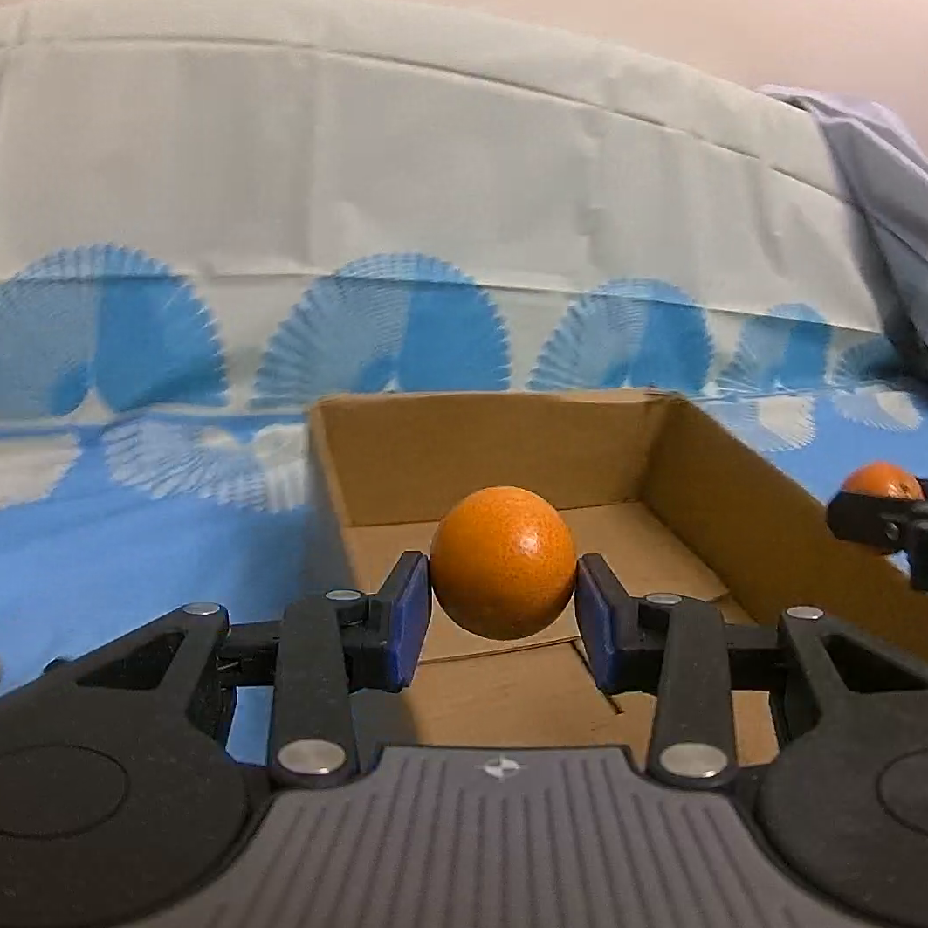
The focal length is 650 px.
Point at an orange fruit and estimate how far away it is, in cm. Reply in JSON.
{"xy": [503, 559], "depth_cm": 14.2}
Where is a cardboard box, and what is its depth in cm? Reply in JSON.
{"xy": [653, 488], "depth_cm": 53.1}
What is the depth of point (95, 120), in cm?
45.1
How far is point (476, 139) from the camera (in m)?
0.632
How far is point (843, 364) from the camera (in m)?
1.007
